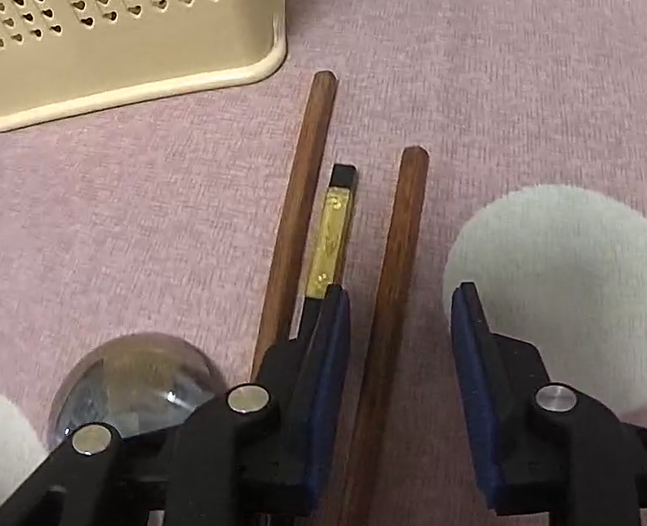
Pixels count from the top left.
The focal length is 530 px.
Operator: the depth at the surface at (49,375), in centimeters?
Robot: Depth: 13.6 cm.
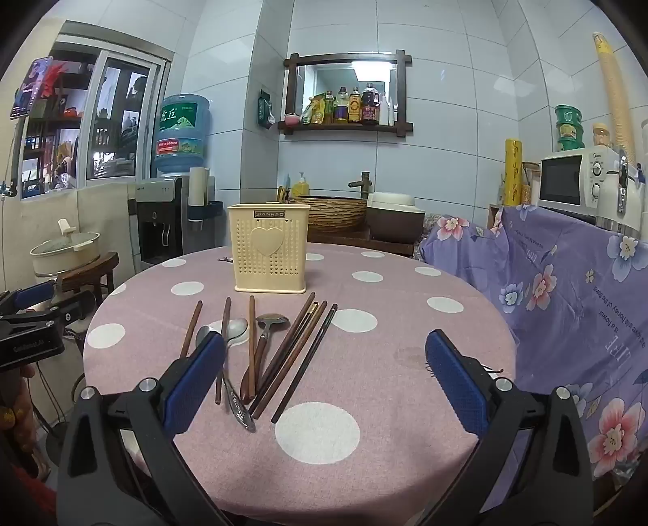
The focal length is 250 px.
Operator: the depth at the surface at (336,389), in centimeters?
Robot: Depth: 22.2 cm.
